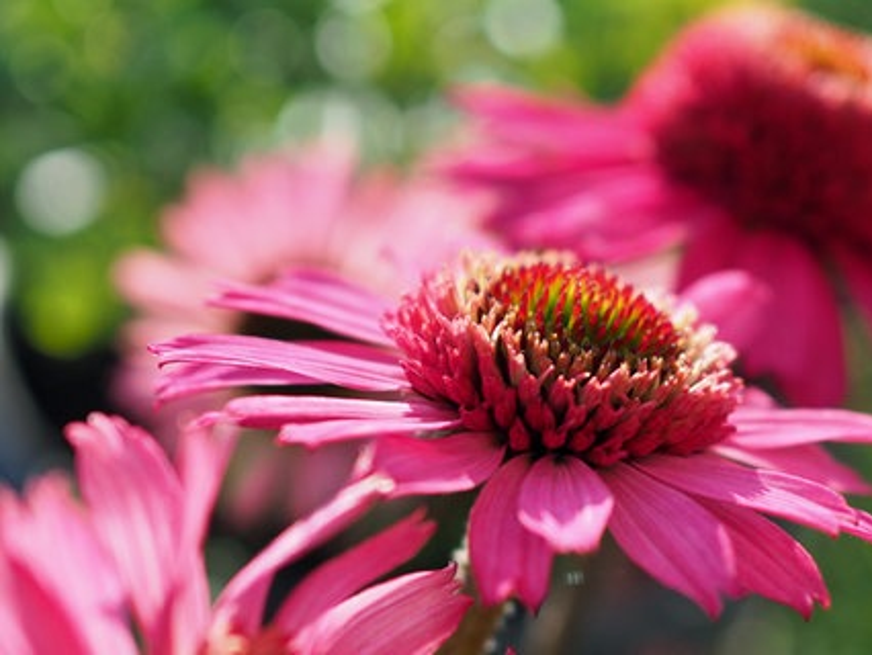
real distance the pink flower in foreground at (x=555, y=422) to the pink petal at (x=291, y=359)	1.1 inches
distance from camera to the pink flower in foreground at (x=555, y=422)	10.2 inches
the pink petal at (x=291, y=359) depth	9.9 inches
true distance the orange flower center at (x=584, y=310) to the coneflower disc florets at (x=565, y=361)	0.4 inches
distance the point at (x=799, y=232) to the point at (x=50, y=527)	5.4 inches
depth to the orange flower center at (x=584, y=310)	10.6 inches
